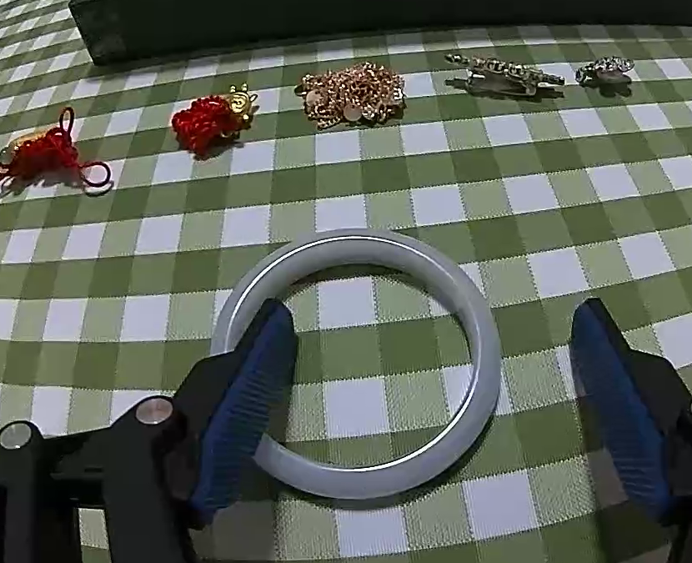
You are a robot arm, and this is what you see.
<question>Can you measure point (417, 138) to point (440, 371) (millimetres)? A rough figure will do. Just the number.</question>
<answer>80</answer>
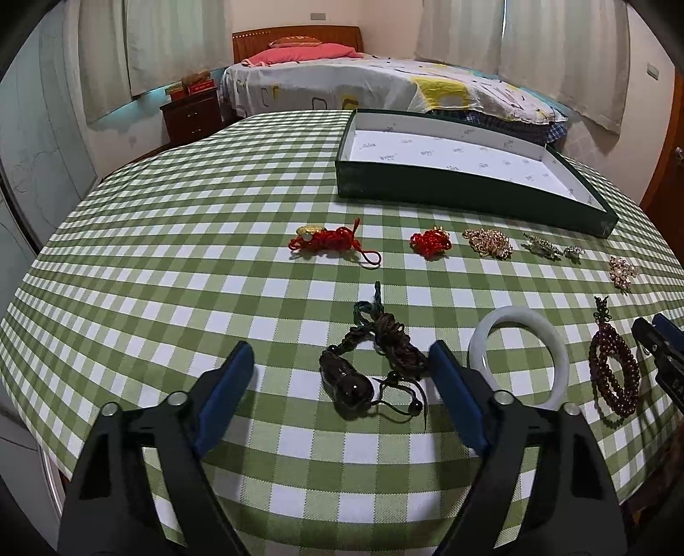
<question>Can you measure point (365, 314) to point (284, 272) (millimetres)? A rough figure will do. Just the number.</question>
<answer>59</answer>
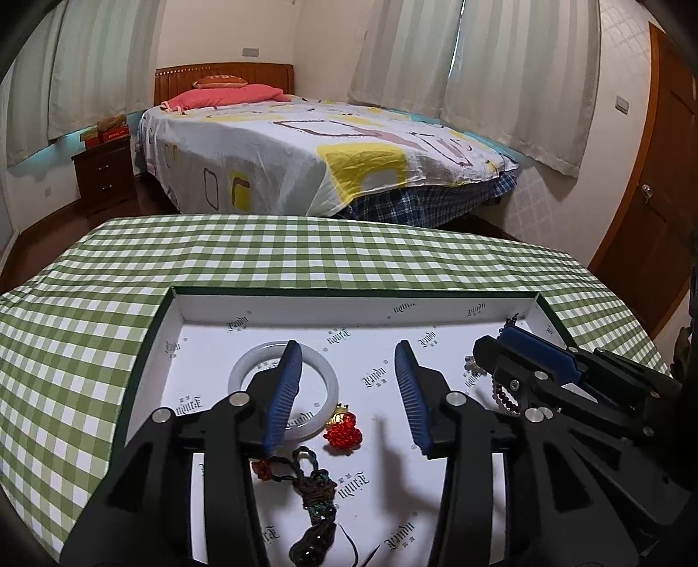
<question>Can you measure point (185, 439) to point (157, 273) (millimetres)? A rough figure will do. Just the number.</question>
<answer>242</answer>
